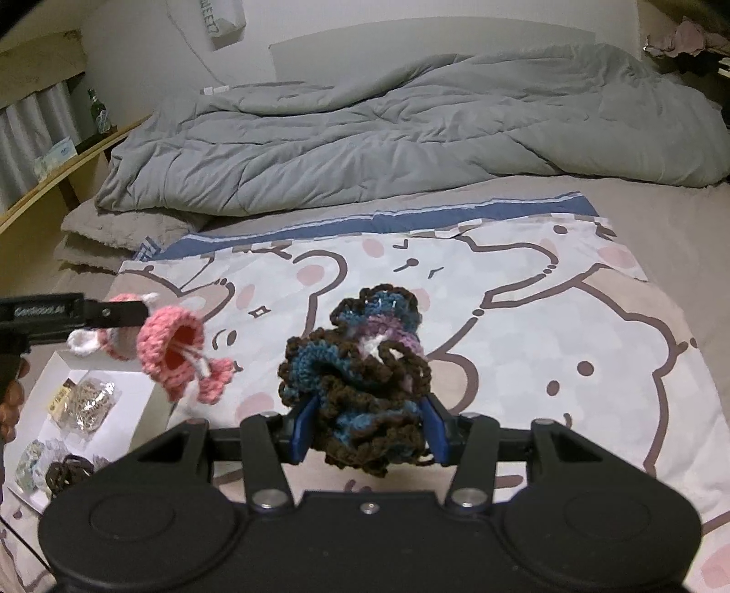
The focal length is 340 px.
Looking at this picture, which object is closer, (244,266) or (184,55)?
(244,266)

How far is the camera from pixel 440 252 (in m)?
0.48

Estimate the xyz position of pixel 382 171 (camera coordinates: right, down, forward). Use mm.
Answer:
(19, -303, 664)

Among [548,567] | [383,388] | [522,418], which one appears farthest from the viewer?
[522,418]

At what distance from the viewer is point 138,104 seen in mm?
949

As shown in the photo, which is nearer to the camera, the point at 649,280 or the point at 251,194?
the point at 649,280

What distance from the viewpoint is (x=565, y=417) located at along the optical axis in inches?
10.69

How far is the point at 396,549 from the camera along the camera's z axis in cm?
4.4

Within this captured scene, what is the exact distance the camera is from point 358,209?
0.65 meters

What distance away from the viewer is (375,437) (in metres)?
0.12

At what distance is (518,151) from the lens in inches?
24.27

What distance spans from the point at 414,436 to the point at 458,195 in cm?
60.0

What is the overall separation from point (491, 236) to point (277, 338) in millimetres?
337

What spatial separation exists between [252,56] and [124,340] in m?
1.19

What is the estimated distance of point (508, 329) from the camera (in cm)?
36.3

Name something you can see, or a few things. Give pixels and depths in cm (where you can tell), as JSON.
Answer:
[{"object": "white box", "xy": [151, 411], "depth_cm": 32.6}, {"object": "crumpled grey duvet", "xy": [388, 137], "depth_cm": 67.4}, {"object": "wooden ledge", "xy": [55, 178]}, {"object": "blanket", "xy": [548, 347], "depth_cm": 33.2}]

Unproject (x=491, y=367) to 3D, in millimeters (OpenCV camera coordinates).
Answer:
(122, 53, 334)

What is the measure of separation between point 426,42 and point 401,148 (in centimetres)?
57.0
